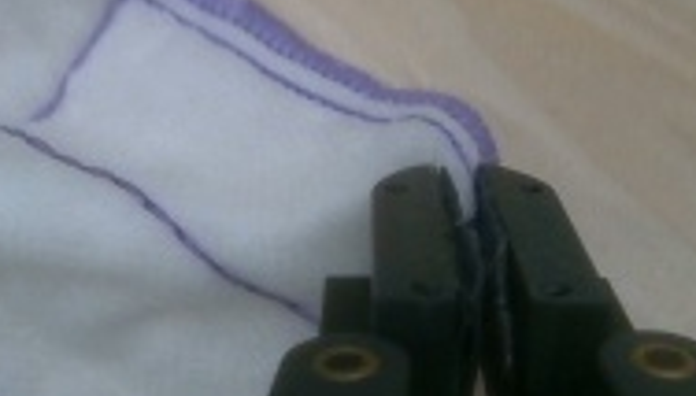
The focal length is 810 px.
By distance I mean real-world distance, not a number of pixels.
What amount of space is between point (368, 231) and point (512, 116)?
0.037 m

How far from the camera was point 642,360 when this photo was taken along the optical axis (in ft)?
0.234

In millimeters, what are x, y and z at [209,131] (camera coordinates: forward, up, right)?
(113, 9, -19)

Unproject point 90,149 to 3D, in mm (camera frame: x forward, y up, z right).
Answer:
(114, 7, -36)

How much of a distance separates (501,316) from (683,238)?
47mm

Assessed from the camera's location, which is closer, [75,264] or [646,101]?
[75,264]

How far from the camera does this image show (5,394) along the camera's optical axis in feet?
0.330

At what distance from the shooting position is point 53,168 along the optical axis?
111 millimetres

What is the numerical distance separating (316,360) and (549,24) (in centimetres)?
8.1

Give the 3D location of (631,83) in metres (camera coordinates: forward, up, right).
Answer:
(0.126, 0.018, 0.045)

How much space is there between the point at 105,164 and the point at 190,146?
1.2cm

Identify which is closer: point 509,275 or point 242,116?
point 509,275

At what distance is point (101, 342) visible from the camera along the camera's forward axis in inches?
4.01

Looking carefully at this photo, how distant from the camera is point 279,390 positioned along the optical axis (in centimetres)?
6.8

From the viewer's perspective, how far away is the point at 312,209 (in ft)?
0.340

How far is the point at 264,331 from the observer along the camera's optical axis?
0.328 ft

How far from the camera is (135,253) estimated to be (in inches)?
4.01

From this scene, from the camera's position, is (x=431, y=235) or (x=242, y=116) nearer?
(x=431, y=235)

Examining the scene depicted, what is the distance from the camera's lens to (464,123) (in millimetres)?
123

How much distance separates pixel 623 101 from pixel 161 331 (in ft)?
0.255

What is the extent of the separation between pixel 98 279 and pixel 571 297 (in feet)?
0.195
